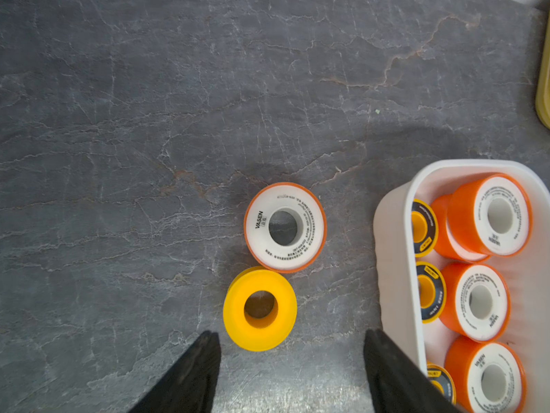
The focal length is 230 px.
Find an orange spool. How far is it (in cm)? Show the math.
Position in the image: (489, 210)
Edge pixels: (452, 232), (530, 204)
Apparent size = √((530 - 452)² + (232 - 204)²) = 83 px
Physical size ≈ 7.9 cm
Distance from the camera = focal length · physical size / apparent size = 230 · 7.9 / 83 = 21.9 cm
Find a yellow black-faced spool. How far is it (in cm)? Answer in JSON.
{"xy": [422, 217], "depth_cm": 23.2}
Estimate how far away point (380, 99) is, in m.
0.259
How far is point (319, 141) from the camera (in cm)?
23.6
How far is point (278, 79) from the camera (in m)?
0.233
